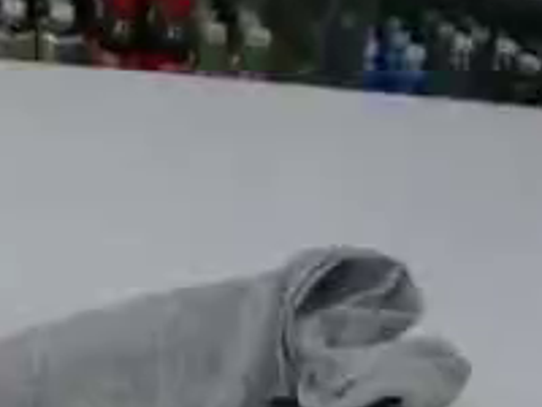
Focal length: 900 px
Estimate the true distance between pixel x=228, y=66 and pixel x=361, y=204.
About 957 millimetres.
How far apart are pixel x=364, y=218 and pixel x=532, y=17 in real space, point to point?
About 1335 millimetres.
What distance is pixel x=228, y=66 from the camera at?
About 1377 millimetres.
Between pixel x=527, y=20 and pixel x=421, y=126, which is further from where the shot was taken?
Pixel x=527, y=20.
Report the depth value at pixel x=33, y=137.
About 444 millimetres.
